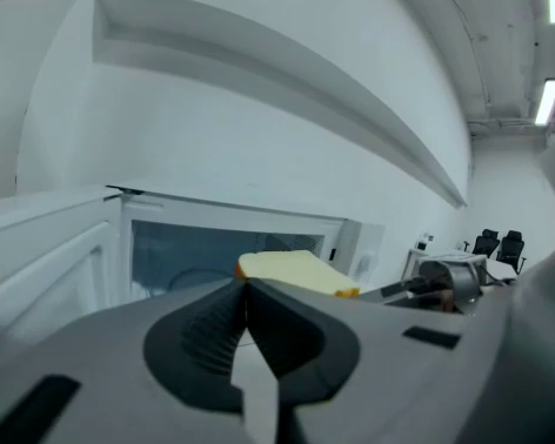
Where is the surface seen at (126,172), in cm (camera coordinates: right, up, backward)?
(-41.3, 12.6, -36.8)

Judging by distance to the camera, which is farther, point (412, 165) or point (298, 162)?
point (412, 165)

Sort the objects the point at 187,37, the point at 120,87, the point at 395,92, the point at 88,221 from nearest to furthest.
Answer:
the point at 88,221, the point at 120,87, the point at 187,37, the point at 395,92

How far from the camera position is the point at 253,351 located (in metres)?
0.29

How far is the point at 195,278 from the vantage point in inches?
14.84

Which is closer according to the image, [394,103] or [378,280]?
[394,103]

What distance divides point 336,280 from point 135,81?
661mm

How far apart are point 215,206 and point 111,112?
1.578ft

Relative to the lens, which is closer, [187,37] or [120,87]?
[120,87]

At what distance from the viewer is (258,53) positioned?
427 millimetres

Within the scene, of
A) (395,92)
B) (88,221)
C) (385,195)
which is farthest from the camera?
(385,195)

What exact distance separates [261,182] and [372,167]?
0.67m

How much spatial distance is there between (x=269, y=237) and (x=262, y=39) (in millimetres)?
582

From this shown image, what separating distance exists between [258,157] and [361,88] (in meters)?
0.50

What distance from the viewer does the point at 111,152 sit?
1.085ft

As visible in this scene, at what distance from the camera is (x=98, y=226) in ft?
0.31

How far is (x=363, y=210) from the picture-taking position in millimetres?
931

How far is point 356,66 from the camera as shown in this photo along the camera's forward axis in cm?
49.3

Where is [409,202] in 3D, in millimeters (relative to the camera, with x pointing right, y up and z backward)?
(1044, 118, -1265)

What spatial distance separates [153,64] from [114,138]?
0.26 metres

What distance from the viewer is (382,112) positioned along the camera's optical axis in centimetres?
68.9

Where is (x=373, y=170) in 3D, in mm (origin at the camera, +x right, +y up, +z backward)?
(534, 264, -911)

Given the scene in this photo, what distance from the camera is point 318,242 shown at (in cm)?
31.6
